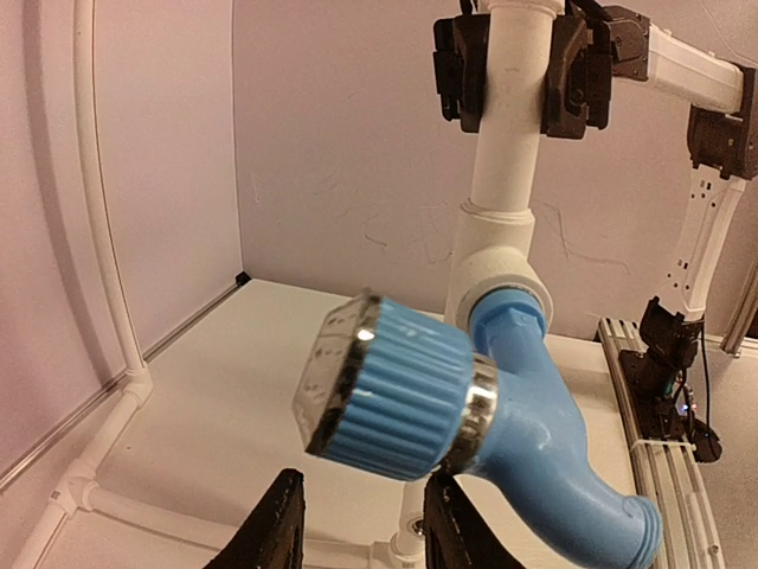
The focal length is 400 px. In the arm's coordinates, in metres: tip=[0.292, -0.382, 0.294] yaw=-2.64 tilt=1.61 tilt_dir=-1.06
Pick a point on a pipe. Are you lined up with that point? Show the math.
Pipe: pixel (533, 453)
Going straight down, the gripper lands at: (370, 481)
Gap right in the image ~ 0.040 m
Gap up in the image ~ -0.002 m
Image right, in the arm's axes = (cos(yaw), sin(yaw)) = (cos(-2.64), sin(-2.64)) = (-0.877, -0.481)
Image up, in the arm's axes = (-sin(yaw), cos(yaw)) = (0.481, -0.877)
Move = gap right * image right + gap up * image up = 0.040 * (-0.877, -0.481) + (-0.002) * (0.481, -0.877) = (-0.036, -0.017) m
New position = tip + move = (0.292, -0.382) + (-0.036, -0.017) = (0.256, -0.399) m
Distance to move = sqrt((-0.036)**2 + (-0.017)**2) = 0.040 m
Lined up (within 0.02 m)? 0.040 >= 0.02, so no
